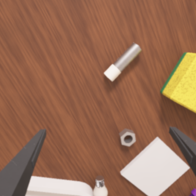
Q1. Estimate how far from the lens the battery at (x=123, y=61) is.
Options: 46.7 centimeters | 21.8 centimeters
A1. 21.8 centimeters

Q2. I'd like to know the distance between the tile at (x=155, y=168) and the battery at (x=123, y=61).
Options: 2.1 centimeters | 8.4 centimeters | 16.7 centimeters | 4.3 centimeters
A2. 16.7 centimeters

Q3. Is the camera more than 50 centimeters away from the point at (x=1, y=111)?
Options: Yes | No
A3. No

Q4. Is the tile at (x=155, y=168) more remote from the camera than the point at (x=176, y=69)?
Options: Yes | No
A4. Yes

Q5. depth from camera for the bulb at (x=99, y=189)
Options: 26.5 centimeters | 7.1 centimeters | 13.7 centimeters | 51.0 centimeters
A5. 26.5 centimeters

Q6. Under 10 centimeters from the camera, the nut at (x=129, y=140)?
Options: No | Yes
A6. No

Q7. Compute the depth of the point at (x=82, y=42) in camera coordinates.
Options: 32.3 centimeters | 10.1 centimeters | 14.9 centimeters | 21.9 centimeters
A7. 21.9 centimeters

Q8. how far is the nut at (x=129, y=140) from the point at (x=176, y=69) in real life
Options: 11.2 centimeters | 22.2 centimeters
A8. 11.2 centimeters

